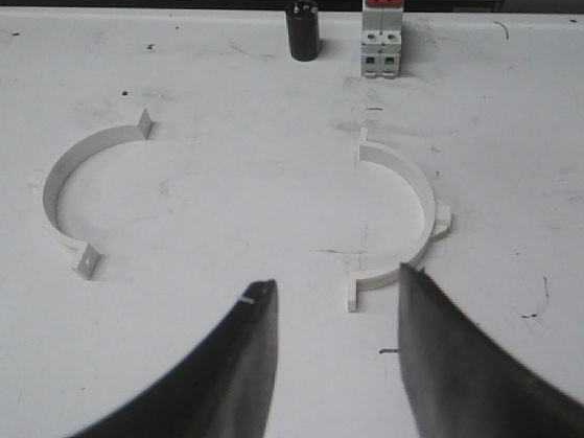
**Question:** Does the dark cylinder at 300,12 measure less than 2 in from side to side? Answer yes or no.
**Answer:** Yes.

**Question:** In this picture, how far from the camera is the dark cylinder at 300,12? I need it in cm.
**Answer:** 46 cm.

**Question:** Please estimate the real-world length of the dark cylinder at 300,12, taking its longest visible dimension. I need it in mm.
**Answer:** 57 mm.

